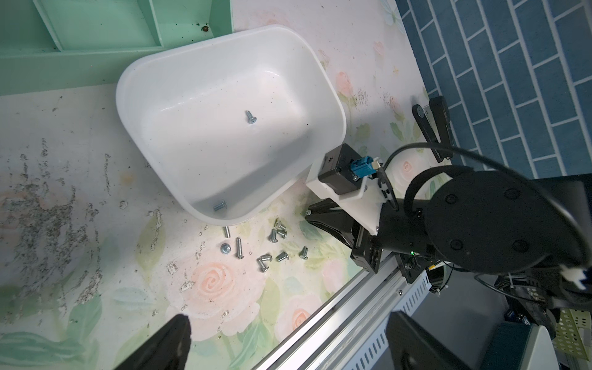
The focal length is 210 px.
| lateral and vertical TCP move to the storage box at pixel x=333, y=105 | Right: 6.1 centimetres, up: 6.3 centimetres. |
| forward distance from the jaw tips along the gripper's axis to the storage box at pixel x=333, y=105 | 24.8 centimetres. |
